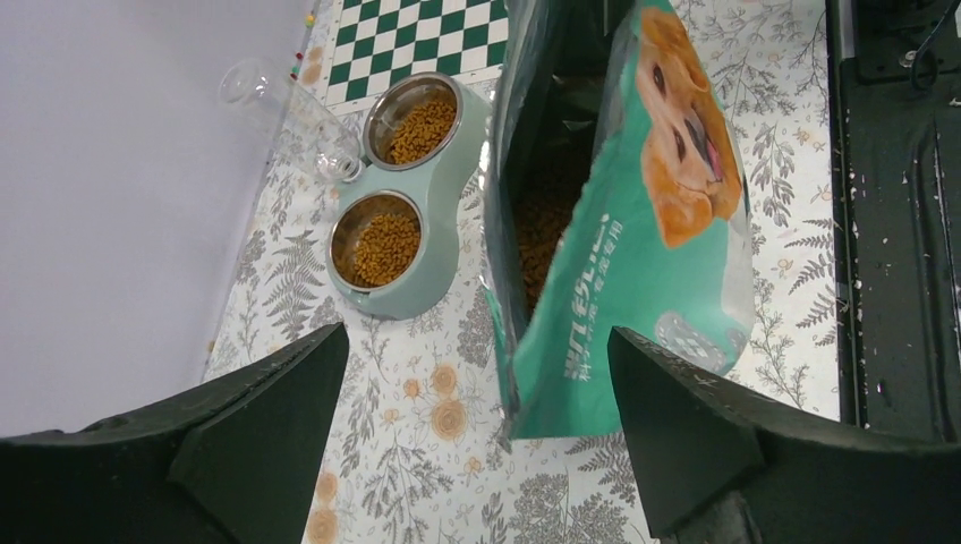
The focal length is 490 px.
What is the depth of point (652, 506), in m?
0.12
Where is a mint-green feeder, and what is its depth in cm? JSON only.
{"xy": [411, 189], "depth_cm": 54.1}
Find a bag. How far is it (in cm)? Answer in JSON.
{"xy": [648, 274], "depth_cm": 20.6}
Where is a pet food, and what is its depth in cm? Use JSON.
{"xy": [428, 121], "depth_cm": 59.7}
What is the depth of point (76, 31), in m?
0.52
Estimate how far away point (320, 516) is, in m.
0.52
